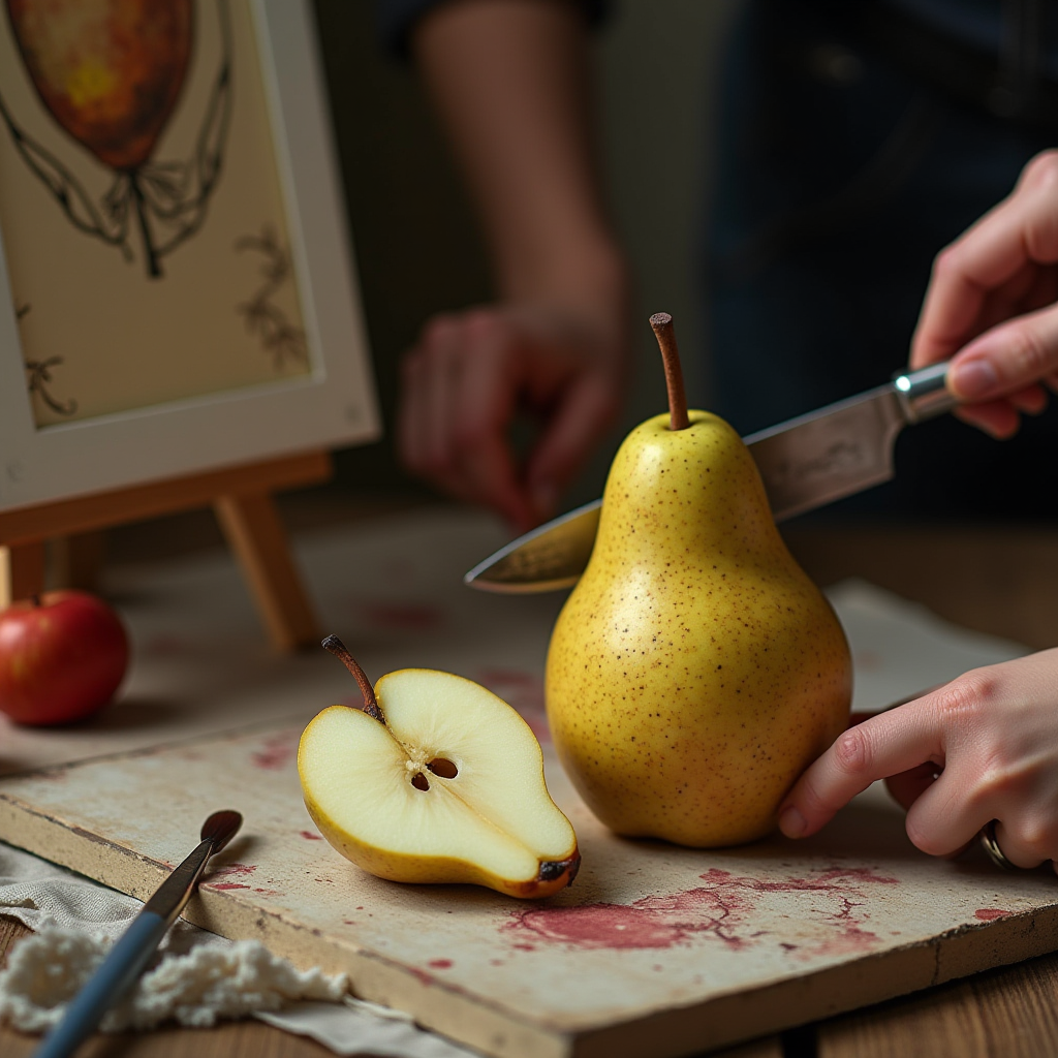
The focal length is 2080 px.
how long is the halved pear at 435,787 actually, not in the image
A: 16.4 centimeters B: 7.5 centimeters
B
What would you say the width of the halved pear at 435,787 is?
A: 1.2 centimeters B: 10.8 centimeters C: 5.2 centimeters D: 2.5 centimeters
C
Hey, how wide's the whole yellow pear at 692,647?
A: 7.6 centimeters B: 4.9 centimeters C: 3.1 centimeters D: 2.0 centimeters
A
How wide do my fingers need to spread to hold the kitchen knife at 781,465?
2.5 centimeters
